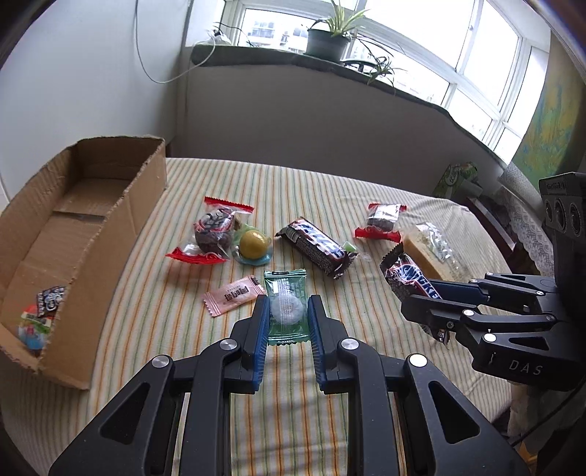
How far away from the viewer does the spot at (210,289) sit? 0.168 m.
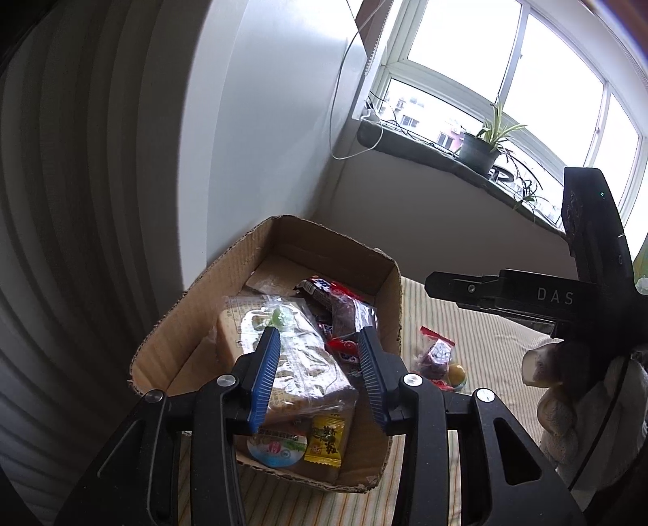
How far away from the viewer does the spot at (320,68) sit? 0.243 m.
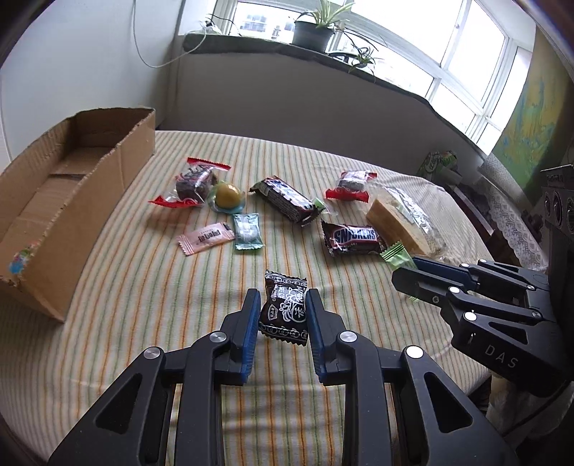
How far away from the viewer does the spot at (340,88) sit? 0.576 m.
